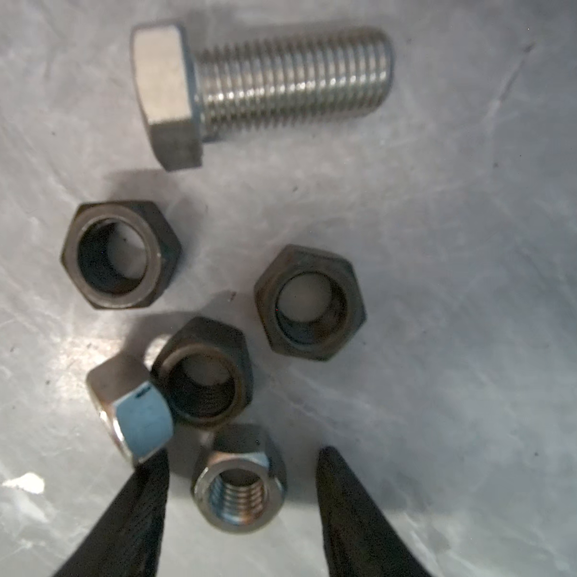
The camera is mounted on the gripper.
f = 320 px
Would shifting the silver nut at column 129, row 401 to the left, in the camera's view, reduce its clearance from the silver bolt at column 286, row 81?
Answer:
no
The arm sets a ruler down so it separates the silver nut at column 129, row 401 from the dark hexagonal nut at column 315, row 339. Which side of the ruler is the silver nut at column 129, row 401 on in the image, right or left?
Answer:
left
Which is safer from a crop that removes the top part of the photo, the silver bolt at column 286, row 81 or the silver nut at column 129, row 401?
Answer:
the silver nut
